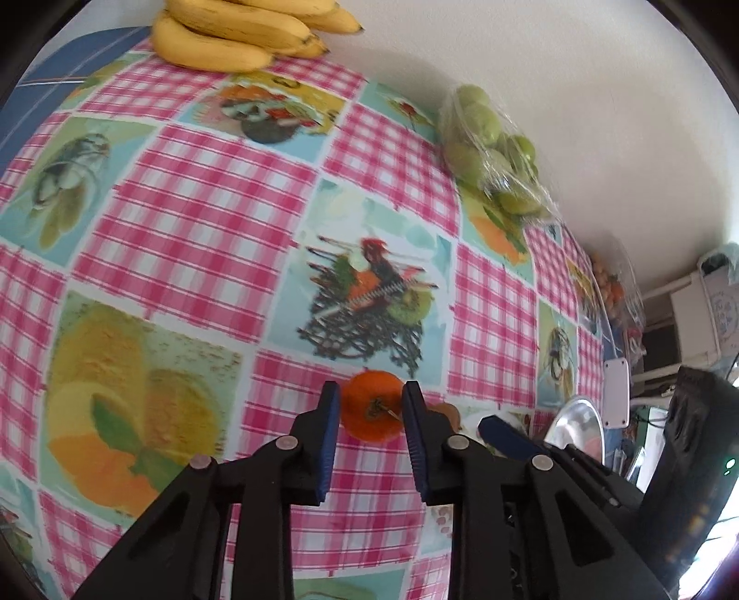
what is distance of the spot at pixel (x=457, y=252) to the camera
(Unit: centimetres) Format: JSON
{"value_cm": 22.2}
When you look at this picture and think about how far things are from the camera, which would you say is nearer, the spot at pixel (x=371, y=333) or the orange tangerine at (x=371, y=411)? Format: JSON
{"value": "orange tangerine at (x=371, y=411)"}
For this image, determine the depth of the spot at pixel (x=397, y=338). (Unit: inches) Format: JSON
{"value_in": 7.0}
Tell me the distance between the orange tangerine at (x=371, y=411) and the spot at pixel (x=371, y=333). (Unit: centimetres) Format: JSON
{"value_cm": 6.0}
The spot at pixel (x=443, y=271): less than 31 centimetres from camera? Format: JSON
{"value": true}
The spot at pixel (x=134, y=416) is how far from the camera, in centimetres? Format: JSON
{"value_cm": 9.6}
